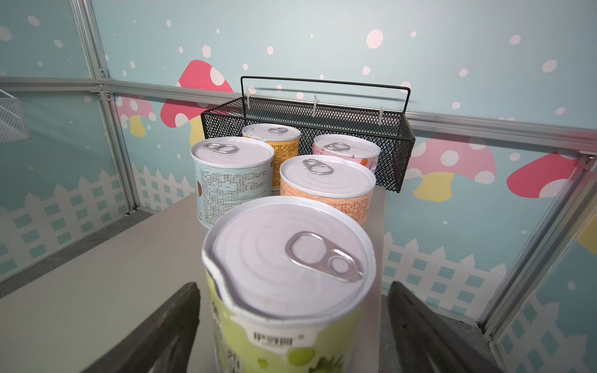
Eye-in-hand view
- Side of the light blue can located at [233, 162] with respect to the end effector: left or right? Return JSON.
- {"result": "left"}
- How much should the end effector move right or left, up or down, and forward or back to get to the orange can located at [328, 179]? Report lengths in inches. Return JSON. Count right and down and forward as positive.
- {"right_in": 1.1, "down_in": -0.6, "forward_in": 3.2}
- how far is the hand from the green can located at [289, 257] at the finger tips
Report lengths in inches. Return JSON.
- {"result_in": 0.8}
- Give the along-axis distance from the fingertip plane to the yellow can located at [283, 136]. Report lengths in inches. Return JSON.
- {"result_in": 7.5}
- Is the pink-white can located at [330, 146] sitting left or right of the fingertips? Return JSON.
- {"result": "right"}
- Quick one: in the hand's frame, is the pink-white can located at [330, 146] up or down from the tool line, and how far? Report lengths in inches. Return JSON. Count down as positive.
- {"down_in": -0.5}
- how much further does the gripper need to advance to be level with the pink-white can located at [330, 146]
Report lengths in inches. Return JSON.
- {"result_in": 6.4}
